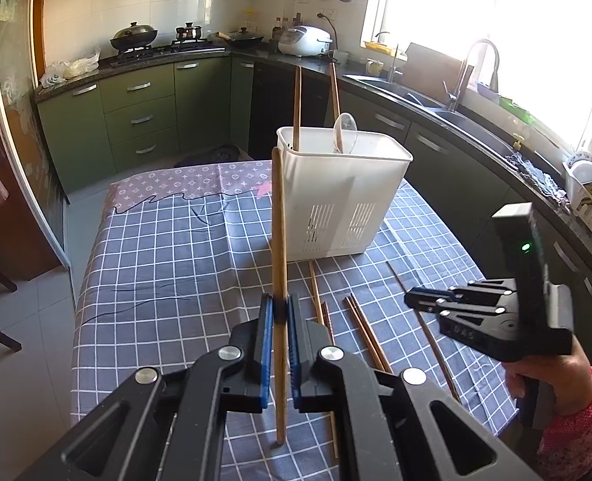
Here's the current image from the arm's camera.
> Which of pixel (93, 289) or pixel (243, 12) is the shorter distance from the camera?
pixel (93, 289)
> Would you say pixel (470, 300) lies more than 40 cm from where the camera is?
no
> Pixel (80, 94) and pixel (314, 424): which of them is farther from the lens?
pixel (80, 94)
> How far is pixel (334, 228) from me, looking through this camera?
about 31.2 cm
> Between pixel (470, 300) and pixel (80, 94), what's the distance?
about 175.0 cm
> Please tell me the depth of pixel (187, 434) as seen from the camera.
about 4.4 cm
